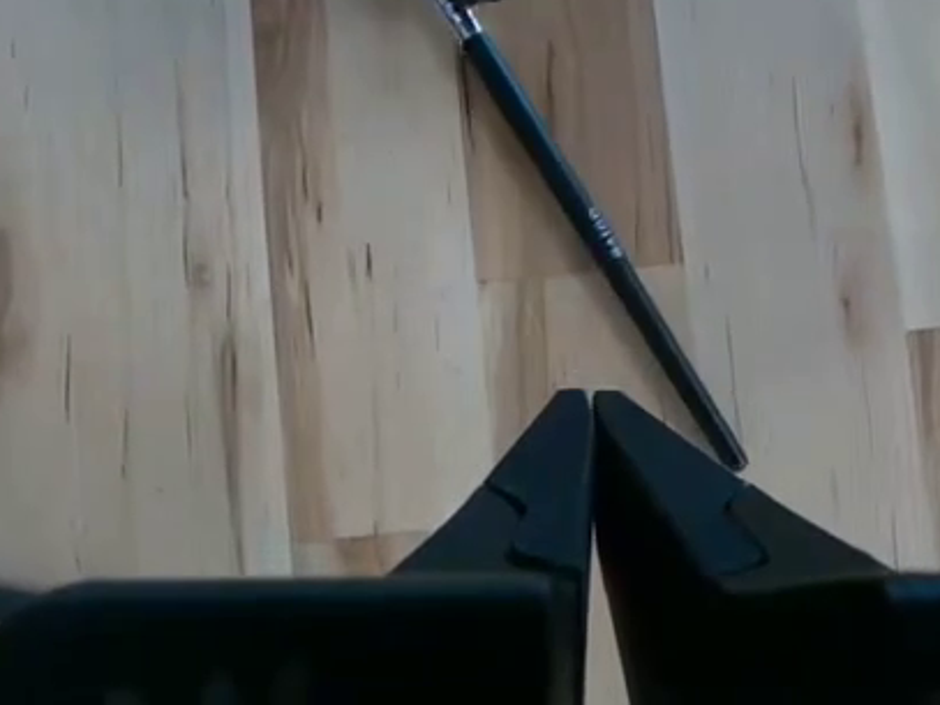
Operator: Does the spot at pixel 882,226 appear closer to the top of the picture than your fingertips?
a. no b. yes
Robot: b. yes
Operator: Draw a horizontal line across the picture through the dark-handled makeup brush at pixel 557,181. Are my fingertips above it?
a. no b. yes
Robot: a. no
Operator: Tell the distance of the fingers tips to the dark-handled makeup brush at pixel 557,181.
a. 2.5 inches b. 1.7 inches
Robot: a. 2.5 inches
